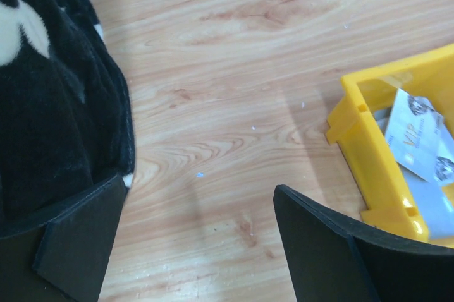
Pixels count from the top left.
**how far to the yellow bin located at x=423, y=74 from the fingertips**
Around 26.0 cm to the yellow bin located at x=423, y=74.

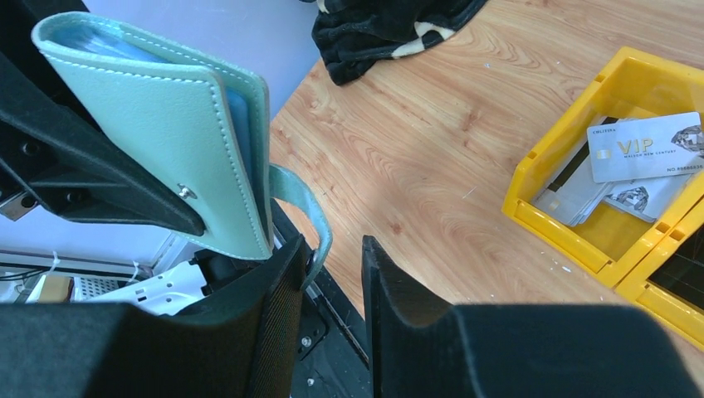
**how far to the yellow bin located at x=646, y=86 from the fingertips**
Around 35.0 cm to the yellow bin located at x=646, y=86.

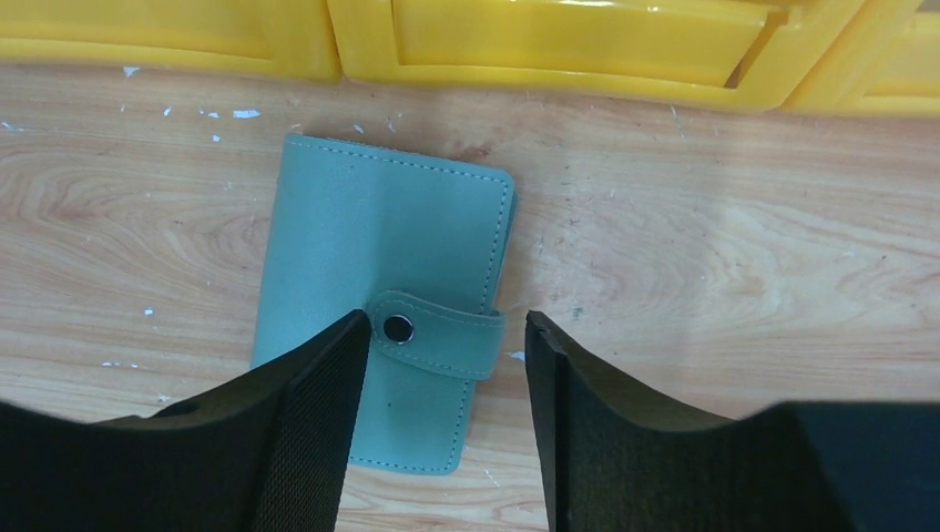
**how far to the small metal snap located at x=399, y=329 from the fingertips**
Around 1.5 cm to the small metal snap located at x=399, y=329.

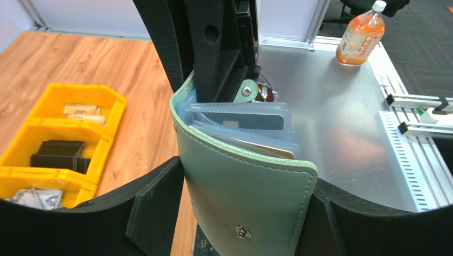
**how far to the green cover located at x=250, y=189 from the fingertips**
Around 5.2 cm to the green cover located at x=250, y=189.

